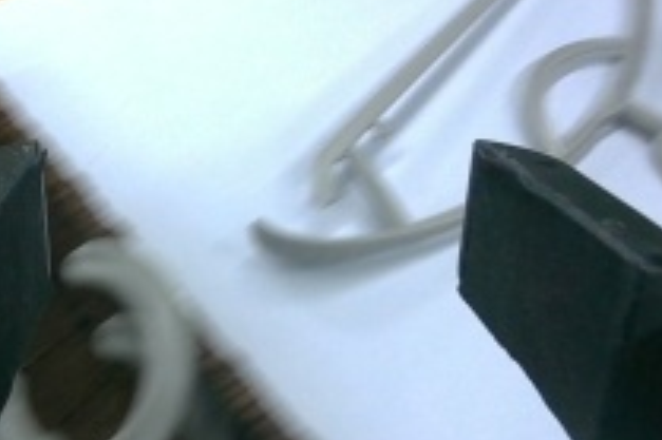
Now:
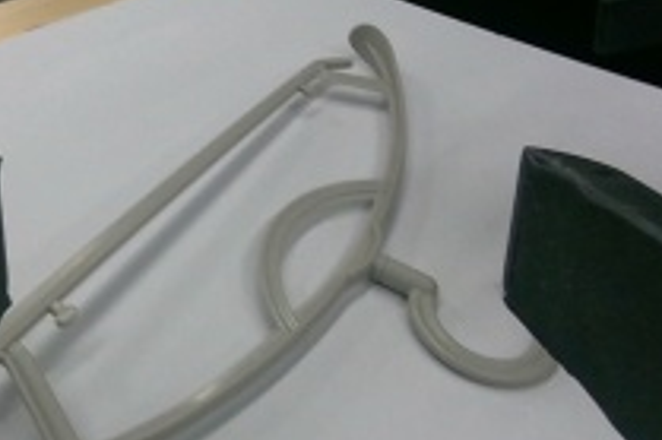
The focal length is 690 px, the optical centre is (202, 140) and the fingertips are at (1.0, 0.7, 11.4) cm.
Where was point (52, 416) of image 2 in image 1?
[388, 197]
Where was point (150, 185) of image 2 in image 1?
[418, 33]
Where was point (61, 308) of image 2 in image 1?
[379, 124]
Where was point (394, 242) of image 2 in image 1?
[643, 90]
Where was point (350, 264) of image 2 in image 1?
[601, 108]
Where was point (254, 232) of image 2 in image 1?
[512, 79]
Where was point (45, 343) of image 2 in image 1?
[370, 147]
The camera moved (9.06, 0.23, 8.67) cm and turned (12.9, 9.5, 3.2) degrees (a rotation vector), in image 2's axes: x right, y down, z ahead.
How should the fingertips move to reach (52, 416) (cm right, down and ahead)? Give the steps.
Match in image 1: (388, 197)
Lens distortion: small
With the camera's turn undone = (388, 197) rotated by (-12.9, -9.5, -3.2) degrees = (282, 347)
Parallax in x = 282 - 52 = 230 px
Pixels from centre = 282 - 202 = 80 px
Depth = (focal length * move right - pixels from centre * move ahead) / parallax = (690 * 9.06 - 80 * 8.67) / 230 = (6251.4 - 693.6) / 230 = 5557.8 / 230 = 24.2 cm
Right of the camera = (x - centre x) * depth / focal length = (52 - 202) * 24.2 / 690 = -5.3 cm
Down from the camera = (y - centre y) * depth / focal length = (416 - 140) * 24.2 / 690 = 9.7 cm
Offset = (right, down, depth) - fingertips = (-5.3, 9.7, 24.2) - (1.0, 0.7, 11.4) = (-6.3, 9.0, 12.8) cm
Between the fingers? no
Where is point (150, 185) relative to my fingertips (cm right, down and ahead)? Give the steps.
Match in image 1: (418, 33)
Lens distortion: small
With the camera's turn undone = (418, 33) rotated by (-12.9, -9.5, -3.2) degrees = (294, 182)
Parallax in x = 294 - 150 = 144 px
Pixels from centre = 294 - 202 = 92 px
Depth = (focal length * move right - pixels from centre * move ahead) / parallax = (690 * 9.06 - 92 * 8.67) / 144 = (6251.4 - 797.64) / 144 = 5453.76 / 144 = 37.9 cm
Right of the camera = (x - centre x) * depth / focal length = (150 - 202) * 37.9 / 690 = -2.9 cm
Down from the camera = (y - centre y) * depth / focal length = (185 - 140) * 37.9 / 690 = 2.5 cm
Offset = (right, down, depth) - fingertips = (-2.9, 2.5, 37.9) - (1.0, 0.7, 11.4) = (-3.9, 1.8, 26.5) cm
Between the fingers? no
